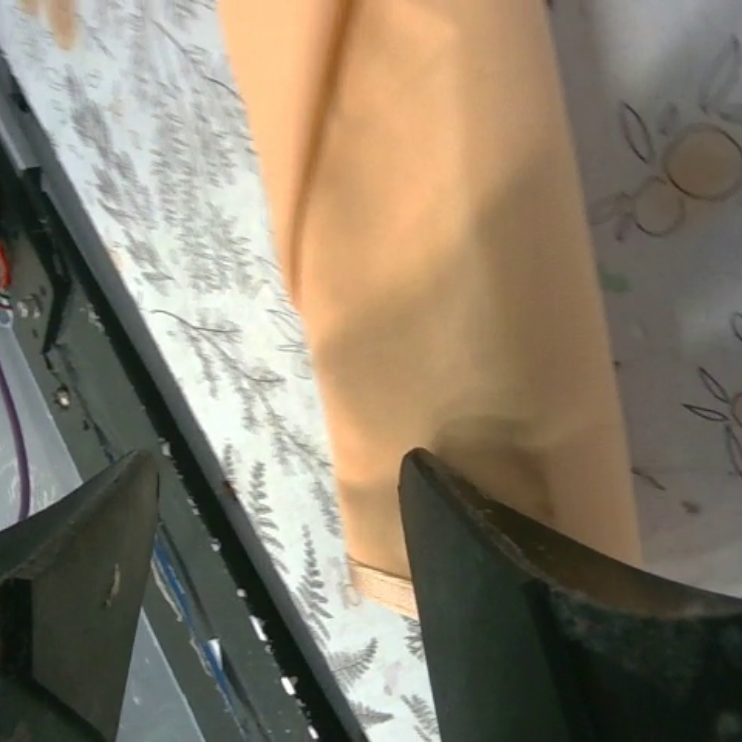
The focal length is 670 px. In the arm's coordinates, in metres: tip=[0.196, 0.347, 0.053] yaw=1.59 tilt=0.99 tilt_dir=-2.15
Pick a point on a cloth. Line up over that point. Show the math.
Cloth: at (399, 91)
Spot straight below the gripper: (363, 427)
Offset right in the image: about 0.007 m
Offset up in the image: about 0.076 m
Image right, in the arm's axes = (cos(yaw), sin(yaw)) = (cos(1.59), sin(1.59)) = (-0.019, 1.000)
Image up, in the arm's axes = (-sin(yaw), cos(yaw)) = (-1.000, -0.019)
Move = offset right * image right + offset up * image up = 0.007 * (-0.019, 1.000) + 0.076 * (-1.000, -0.019) = (-0.076, 0.006) m
Target = tip + move = (0.196, 0.347) + (-0.076, 0.006) = (0.120, 0.353) m
Length of the move = sqrt((-0.076)^2 + 0.006^2) = 0.076 m
Lined up already (within 0.02 m)? 0.076 >= 0.02, so no
